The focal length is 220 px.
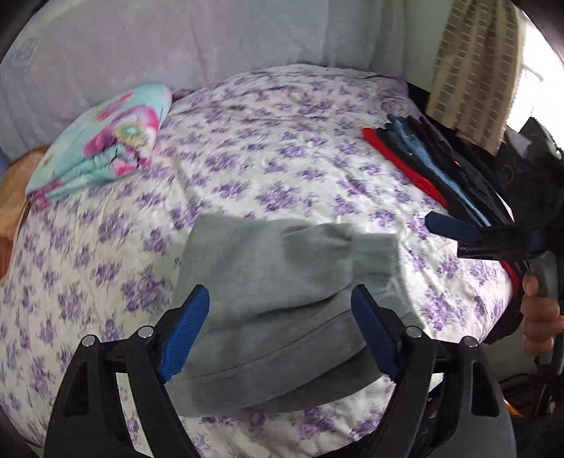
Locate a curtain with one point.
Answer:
[472,61]

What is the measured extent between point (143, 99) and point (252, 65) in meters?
0.406

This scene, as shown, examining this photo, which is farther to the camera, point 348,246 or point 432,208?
point 432,208

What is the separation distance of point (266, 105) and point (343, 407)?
784mm

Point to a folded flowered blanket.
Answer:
(105, 147)

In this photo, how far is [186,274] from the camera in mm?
204

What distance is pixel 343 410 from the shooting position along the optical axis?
0.174 metres

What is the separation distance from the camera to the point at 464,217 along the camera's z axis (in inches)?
14.10

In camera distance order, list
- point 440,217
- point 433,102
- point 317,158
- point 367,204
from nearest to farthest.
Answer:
point 440,217
point 367,204
point 317,158
point 433,102

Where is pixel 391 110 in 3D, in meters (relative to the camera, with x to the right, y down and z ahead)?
(0.444, -0.481, 0.713)

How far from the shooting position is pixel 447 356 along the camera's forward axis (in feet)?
0.182

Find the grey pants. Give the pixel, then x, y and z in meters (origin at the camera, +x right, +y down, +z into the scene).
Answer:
(283, 282), at (0.001, 0.045, 0.182)

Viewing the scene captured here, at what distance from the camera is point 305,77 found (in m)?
0.669

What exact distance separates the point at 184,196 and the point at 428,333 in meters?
0.468

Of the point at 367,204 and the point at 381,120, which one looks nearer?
the point at 367,204

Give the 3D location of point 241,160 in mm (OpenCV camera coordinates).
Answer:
(-89, -152, 464)

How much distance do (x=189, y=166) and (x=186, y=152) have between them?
68 mm

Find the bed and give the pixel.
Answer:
[283, 147]

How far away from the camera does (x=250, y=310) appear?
164 mm

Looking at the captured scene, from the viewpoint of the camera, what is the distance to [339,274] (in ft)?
0.597

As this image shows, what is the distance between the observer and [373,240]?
0.197 meters
